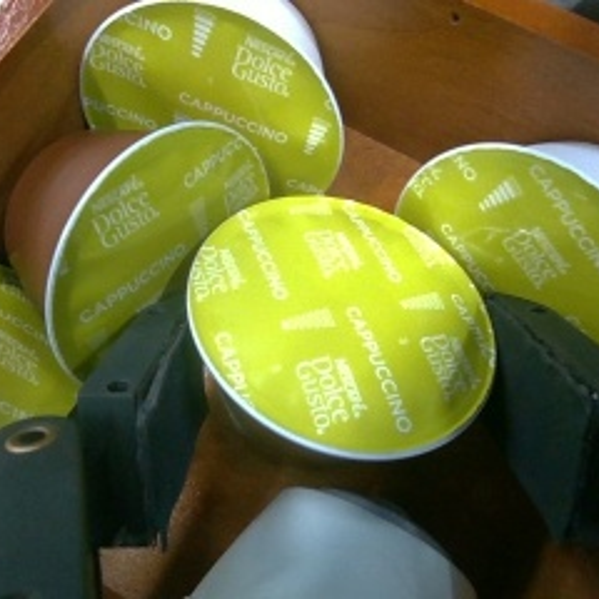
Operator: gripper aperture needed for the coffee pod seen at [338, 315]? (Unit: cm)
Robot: To grasp the coffee pod seen at [338, 315], the gripper must open about 4.6 cm.
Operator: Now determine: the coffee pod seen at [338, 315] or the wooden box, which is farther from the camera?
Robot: Of the coffee pod seen at [338, 315] and the wooden box, the camera is farther from the wooden box.
